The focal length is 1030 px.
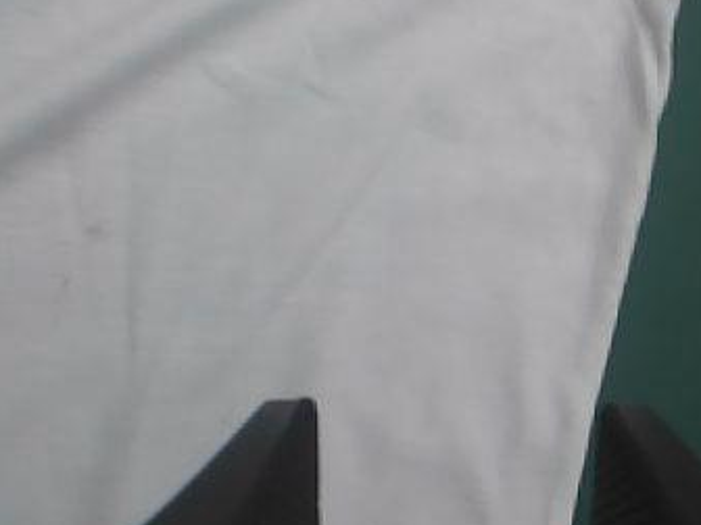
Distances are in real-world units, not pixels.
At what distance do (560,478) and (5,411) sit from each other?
0.15 meters

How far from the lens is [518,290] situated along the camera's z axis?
302 millimetres

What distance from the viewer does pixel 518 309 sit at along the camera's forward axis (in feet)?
0.99

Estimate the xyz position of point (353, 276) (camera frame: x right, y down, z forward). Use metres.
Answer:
(0.001, 0.004, 0.293)

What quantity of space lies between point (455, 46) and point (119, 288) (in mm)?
116

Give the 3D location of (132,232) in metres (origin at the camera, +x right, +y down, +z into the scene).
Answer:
(-0.058, -0.008, 0.283)

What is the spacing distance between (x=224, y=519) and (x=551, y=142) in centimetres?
22.9

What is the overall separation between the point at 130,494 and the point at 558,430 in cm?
12.1

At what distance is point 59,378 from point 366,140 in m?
0.10

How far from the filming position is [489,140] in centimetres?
29.9

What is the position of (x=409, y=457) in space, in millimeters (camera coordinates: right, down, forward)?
(17, 55, 296)

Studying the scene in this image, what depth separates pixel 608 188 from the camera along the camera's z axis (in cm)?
30.6

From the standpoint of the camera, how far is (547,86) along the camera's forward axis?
30.2 centimetres

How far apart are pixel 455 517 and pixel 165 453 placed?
84mm

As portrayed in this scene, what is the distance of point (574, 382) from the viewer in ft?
1.00

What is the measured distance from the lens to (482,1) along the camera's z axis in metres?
0.30

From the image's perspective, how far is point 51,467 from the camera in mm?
279

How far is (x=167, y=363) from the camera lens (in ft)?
0.93
